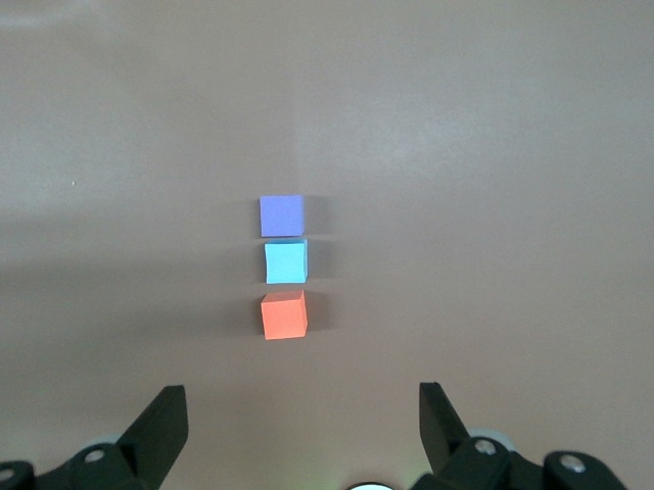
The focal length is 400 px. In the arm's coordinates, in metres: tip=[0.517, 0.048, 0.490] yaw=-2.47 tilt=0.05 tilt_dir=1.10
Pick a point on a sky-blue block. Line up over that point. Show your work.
Sky-blue block: pixel (287, 264)
Where the gripper would land: (333, 242)
Offset right in the picture ~ -0.067 m
Offset up in the picture ~ -0.027 m
Picture right, in the arm's axes = (cos(yaw), sin(yaw)) = (cos(-2.47), sin(-2.47)) = (-0.783, -0.622)
Picture up, in the arm's axes = (-sin(yaw), cos(yaw)) = (0.622, -0.783)
Move = offset right * picture right + offset up * picture up = -0.067 * (-0.783, -0.622) + (-0.027) * (0.622, -0.783) = (0.036, 0.063) m
New position = tip + move = (0.517, 0.048) + (0.036, 0.063) = (0.553, 0.111) m
Length of the move = sqrt(0.036**2 + 0.063**2) = 0.073 m
Lined up already (within 0.02 m)? 0.073 >= 0.02, so no
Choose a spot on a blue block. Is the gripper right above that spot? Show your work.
Blue block: pixel (282, 211)
Where the gripper would land: (333, 242)
Offset right in the picture ~ -0.073 m
Offset up in the picture ~ 0.053 m
Picture right, in the arm's axes = (cos(yaw), sin(yaw)) = (cos(-2.47), sin(-2.47)) = (-0.783, -0.622)
Picture up, in the arm's axes = (-sin(yaw), cos(yaw)) = (0.622, -0.783)
Move = offset right * picture right + offset up * picture up = -0.073 * (-0.783, -0.622) + 0.053 * (0.622, -0.783) = (0.090, 0.004) m
New position = tip + move = (0.517, 0.048) + (0.090, 0.004) = (0.607, 0.052) m
Length of the move = sqrt(0.090**2 + 0.004**2) = 0.090 m
Lined up (within 0.02 m)? 0.090 >= 0.02, so no
